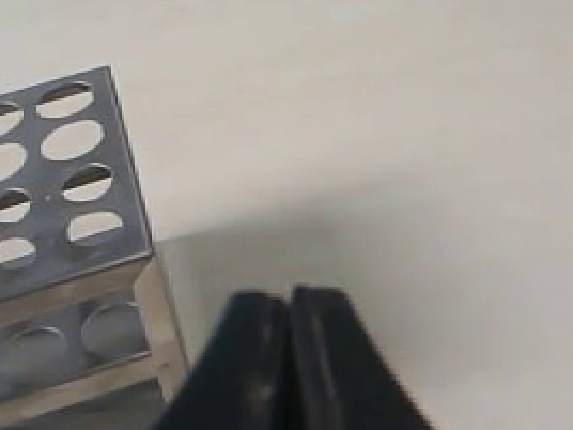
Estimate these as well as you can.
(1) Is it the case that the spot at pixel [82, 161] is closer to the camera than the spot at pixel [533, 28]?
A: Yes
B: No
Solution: A: Yes
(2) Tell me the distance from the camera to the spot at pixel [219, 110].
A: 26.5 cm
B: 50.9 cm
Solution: B: 50.9 cm
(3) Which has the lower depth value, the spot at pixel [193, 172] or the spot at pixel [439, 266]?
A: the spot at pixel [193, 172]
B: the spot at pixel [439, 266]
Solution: B: the spot at pixel [439, 266]
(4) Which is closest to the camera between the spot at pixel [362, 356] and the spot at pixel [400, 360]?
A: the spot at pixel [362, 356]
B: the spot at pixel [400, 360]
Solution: A: the spot at pixel [362, 356]
